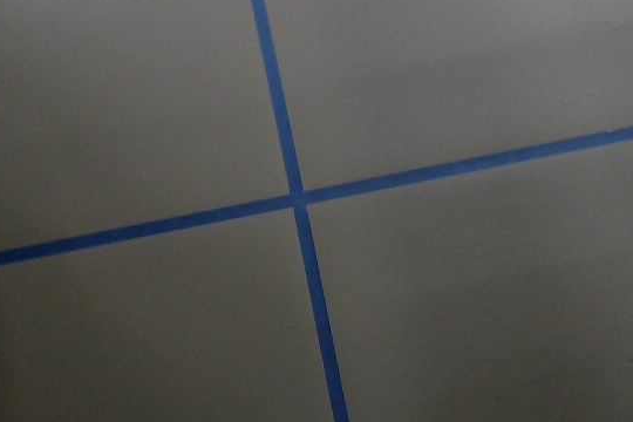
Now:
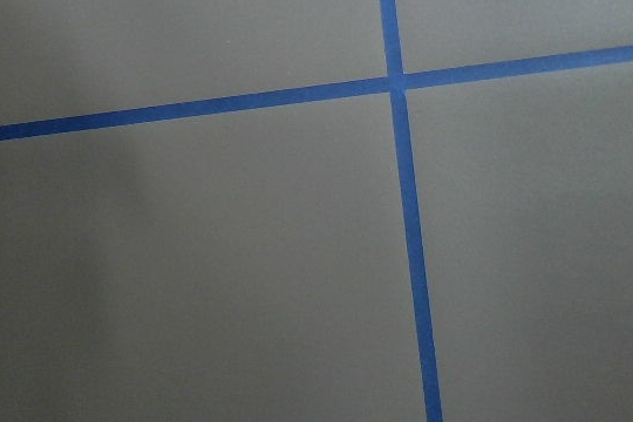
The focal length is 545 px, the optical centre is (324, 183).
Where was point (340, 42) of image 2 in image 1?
[246, 167]
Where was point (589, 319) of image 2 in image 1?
[485, 397]
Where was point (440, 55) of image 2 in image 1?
[334, 173]
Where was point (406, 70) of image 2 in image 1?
[305, 188]
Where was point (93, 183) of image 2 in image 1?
[20, 314]
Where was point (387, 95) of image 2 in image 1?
[290, 210]
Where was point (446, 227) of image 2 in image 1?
[353, 326]
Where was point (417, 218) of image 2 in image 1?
[327, 320]
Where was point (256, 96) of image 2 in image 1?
[172, 220]
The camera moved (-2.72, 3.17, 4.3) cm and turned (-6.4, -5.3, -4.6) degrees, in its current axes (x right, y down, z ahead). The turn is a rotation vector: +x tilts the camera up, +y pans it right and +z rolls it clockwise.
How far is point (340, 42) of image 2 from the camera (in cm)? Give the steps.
Match in image 1: (246, 167)
Lens distortion: small
Corrected for the turn = (246, 167) rotated by (6.4, 5.3, 4.6) degrees = (300, 102)
Shift in y = 102 − 42 = 60 px
Pixels from centre = 102 − 183 = -81 px
Depth = (focal length × move down − pixels from centre × move ahead) / shift = (545 × 3.17 − (-81) × 4.3) / 60 = (1727.65 − (-348.3)) / 60 = 2075.95 / 60 = 34.6 cm
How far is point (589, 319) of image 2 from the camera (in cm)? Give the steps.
Match in image 1: (485, 397)
Lens distortion: small
Corrected for the turn = (485, 397) rotated by (6.4, 5.3, 4.6) degrees = (519, 349)
Shift in x = 519 − 589 = -70 px
Pixels from centre = 519 − 324 = 195 px
Depth = (focal length × move right − pixels from centre × move ahead) / shift = (545 × (-2.72) − 195 × 4.3) / (-70) = (-1482.4 − 838.5) / (-70) = -2320.9 / (-70) = 33.2 cm
